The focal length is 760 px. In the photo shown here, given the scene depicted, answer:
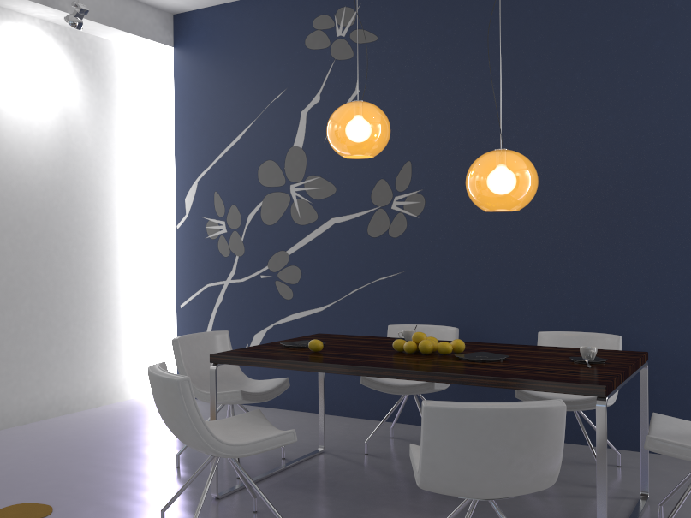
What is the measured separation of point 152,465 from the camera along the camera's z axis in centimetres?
474

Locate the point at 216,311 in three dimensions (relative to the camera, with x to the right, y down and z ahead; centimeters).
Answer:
(-115, 46, 671)

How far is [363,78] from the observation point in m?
5.95

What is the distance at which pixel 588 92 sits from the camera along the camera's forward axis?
16.7 ft

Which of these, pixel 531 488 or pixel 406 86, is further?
pixel 406 86

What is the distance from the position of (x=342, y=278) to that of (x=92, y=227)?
7.27 feet

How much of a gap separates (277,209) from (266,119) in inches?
30.4

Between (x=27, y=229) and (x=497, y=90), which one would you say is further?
(x=27, y=229)

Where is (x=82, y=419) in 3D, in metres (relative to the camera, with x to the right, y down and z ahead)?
(-2.10, 1.28, 6.03)

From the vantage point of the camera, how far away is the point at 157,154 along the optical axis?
7.16 m

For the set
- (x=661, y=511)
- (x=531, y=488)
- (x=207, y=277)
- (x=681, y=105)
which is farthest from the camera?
(x=207, y=277)

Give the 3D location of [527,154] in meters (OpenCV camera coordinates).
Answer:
(1.27, -0.73, 5.31)

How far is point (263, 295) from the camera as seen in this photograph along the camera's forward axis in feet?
21.2

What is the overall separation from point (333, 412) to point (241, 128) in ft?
8.32

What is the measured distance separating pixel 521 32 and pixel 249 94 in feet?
7.79

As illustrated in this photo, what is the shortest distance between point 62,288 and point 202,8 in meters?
2.74

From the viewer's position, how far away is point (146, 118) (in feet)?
23.1

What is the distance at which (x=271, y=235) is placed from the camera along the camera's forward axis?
6401 mm

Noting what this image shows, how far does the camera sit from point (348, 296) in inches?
238

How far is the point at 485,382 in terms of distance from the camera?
3315 millimetres

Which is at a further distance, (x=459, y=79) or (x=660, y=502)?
(x=459, y=79)

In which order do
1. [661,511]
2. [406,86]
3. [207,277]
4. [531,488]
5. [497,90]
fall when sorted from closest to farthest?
[531,488] → [661,511] → [497,90] → [406,86] → [207,277]

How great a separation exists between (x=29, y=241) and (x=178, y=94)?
6.32 feet
